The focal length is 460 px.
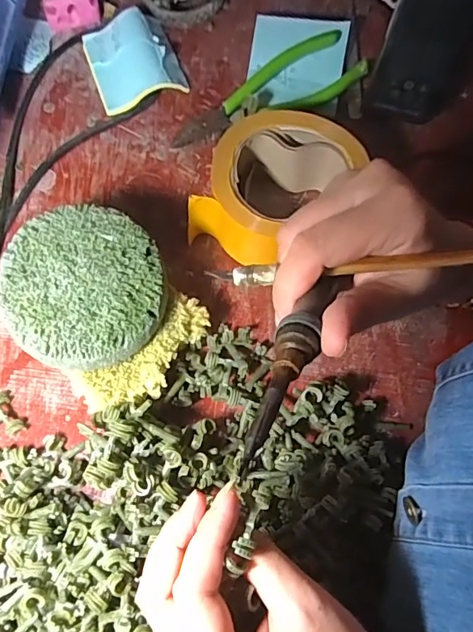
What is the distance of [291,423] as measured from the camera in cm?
30.0

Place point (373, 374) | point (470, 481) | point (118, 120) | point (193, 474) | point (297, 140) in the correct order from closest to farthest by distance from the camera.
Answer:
1. point (470, 481)
2. point (193, 474)
3. point (373, 374)
4. point (297, 140)
5. point (118, 120)

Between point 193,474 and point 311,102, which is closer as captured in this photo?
point 193,474

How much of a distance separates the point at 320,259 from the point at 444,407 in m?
0.11

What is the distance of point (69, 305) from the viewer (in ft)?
0.92

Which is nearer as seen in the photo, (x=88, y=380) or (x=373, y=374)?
(x=88, y=380)

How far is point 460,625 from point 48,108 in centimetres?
46.2

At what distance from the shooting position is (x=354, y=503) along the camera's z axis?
0.905ft

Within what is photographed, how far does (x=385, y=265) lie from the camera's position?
0.24 metres

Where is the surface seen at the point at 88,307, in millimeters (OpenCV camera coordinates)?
(-91, 0, 283)

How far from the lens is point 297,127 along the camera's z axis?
37.4 centimetres

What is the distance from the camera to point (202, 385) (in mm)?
319

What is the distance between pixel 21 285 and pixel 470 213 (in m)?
0.36

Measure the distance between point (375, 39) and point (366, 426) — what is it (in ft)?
1.17

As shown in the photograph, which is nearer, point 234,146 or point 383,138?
point 234,146

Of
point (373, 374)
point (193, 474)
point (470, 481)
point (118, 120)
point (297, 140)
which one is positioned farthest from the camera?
point (118, 120)

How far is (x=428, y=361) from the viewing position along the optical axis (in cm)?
35.2

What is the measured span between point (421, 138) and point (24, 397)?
37.4 centimetres

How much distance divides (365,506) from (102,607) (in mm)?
170

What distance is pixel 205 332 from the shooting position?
32.7 centimetres

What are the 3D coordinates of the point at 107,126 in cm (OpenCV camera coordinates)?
(-10.9, -14.2, 41.6)

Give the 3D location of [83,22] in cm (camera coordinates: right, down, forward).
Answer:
(-13.5, -23.6, 45.8)

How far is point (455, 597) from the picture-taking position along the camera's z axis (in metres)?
0.20
